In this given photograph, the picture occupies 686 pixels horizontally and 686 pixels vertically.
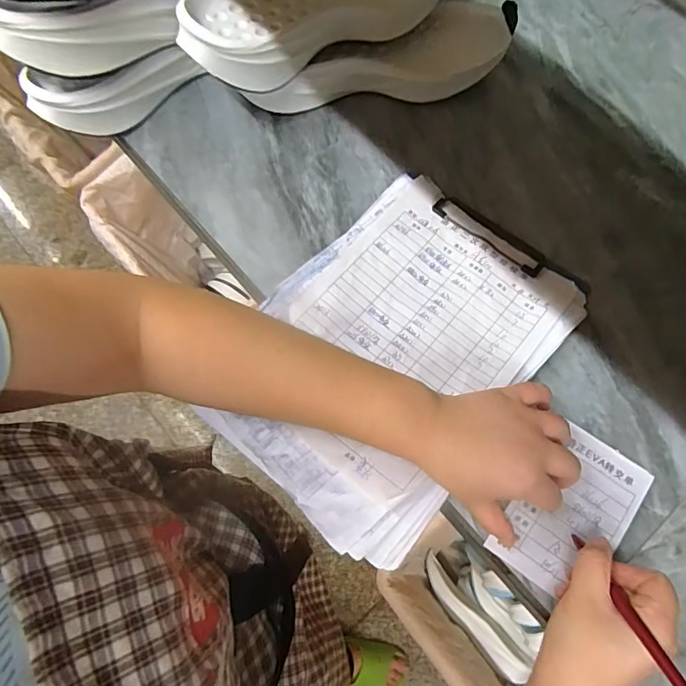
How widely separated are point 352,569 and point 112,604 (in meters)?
1.10

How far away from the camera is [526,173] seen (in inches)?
19.57

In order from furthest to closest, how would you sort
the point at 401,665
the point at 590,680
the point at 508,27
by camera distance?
1. the point at 401,665
2. the point at 508,27
3. the point at 590,680

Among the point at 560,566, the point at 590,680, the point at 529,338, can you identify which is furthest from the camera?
the point at 529,338

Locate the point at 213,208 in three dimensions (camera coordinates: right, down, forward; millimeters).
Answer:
(-125, -129, 491)

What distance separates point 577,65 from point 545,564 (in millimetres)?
535

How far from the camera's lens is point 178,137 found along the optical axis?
0.54 m

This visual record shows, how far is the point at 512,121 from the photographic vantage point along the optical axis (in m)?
0.51

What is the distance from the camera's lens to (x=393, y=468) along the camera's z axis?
0.37m

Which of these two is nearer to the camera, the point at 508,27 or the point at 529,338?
the point at 529,338

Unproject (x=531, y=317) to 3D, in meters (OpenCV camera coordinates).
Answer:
(0.168, -0.022, 0.420)

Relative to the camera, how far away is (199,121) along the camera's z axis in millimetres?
545

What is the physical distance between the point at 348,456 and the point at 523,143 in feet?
1.22

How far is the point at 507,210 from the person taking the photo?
1.613 ft

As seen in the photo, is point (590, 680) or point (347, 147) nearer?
point (590, 680)

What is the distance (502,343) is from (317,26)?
1.091 feet

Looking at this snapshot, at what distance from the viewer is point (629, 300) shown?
1.454ft

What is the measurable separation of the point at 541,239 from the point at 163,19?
16.19 inches

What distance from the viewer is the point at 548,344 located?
409 millimetres

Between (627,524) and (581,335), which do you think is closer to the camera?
(627,524)

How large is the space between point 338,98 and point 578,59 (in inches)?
11.08

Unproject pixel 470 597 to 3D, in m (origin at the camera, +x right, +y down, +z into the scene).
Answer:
(0.270, 0.539, 0.964)

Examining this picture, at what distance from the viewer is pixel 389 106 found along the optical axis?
0.54 metres
